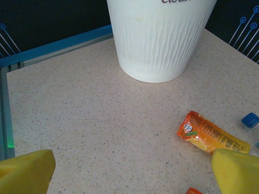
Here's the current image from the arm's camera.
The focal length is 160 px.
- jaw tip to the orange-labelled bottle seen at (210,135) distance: 10.1 inches
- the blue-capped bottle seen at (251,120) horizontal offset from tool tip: 10.1 inches right
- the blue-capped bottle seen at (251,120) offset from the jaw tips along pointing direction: 8.4 inches
